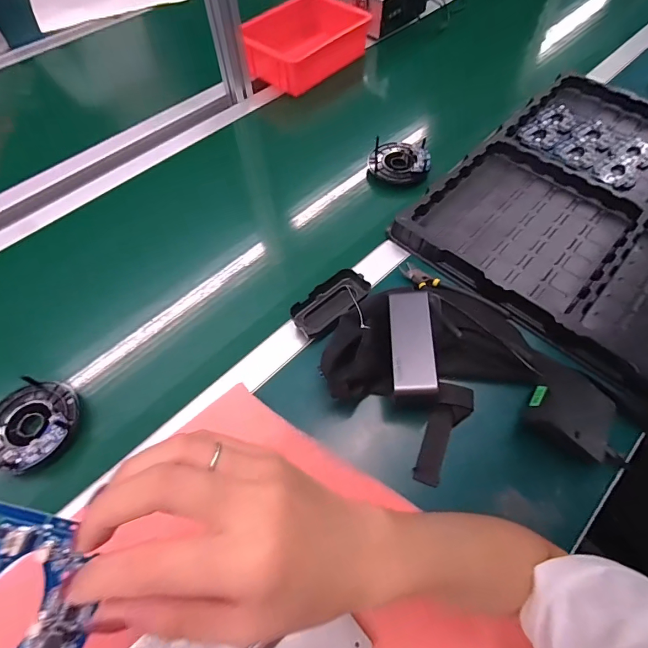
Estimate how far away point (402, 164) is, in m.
0.65
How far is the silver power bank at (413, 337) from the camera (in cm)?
43.1
